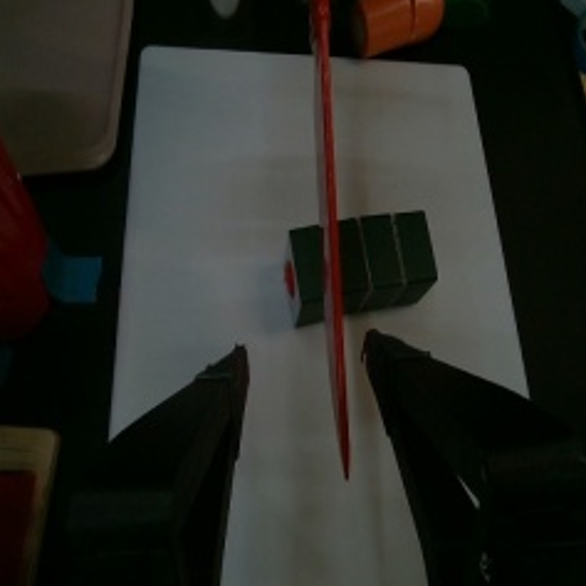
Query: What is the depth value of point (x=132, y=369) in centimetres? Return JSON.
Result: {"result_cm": 25.1}
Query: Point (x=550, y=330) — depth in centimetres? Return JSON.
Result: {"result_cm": 28.8}
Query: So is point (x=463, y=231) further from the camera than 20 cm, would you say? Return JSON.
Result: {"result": true}
